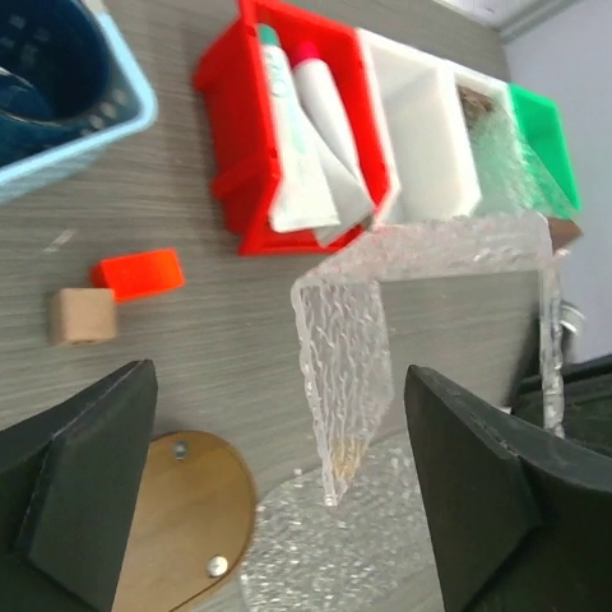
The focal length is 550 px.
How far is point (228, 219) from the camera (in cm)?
42.5
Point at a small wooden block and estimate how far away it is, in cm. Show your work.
Position in the image: (83, 306)
Edges: (51, 317), (115, 314)
Span in the image = √((115 - 51)² + (317 - 314)²) = 64 px
Real span ≈ 3.5 cm
Distance = focal length · real span / span in the image = 550 · 3.5 / 64 = 30.1 cm
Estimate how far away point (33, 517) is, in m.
0.08
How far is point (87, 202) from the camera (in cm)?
36.2
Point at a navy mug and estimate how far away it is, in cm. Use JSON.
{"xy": [4, 69], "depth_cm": 32.0}
